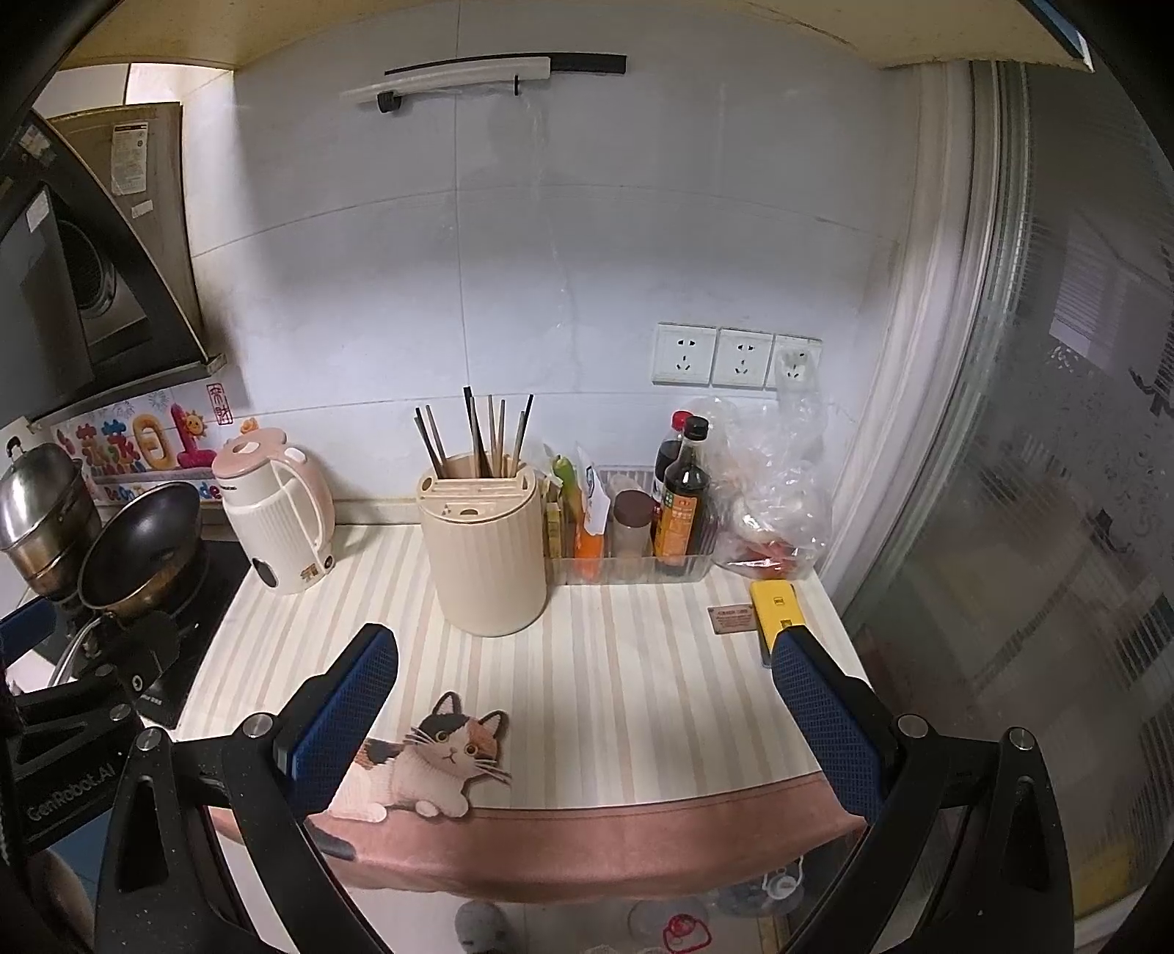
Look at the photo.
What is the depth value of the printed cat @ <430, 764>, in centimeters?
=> About 40.3 cm.
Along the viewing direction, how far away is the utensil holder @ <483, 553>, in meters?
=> About 0.461 m.
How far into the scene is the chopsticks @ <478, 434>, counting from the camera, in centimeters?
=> About 51.5 cm.
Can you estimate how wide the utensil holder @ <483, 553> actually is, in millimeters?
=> About 134 mm.
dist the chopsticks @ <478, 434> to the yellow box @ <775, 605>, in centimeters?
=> About 44.6 cm.
